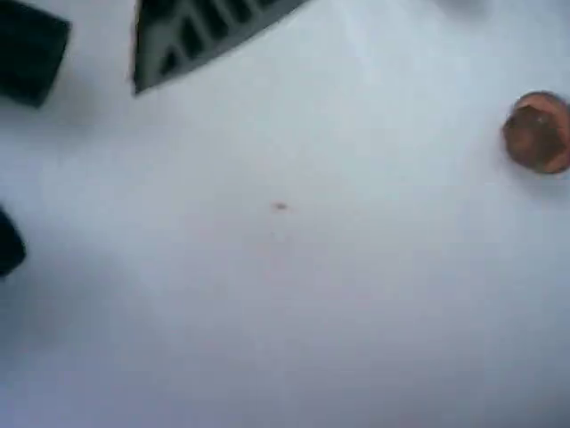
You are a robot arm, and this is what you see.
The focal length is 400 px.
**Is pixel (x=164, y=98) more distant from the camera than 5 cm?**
yes

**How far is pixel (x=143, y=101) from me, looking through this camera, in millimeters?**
93 mm

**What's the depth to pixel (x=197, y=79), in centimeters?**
9.9 cm

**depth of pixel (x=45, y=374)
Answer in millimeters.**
74 mm

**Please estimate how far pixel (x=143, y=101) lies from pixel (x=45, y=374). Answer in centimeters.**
5.9 cm

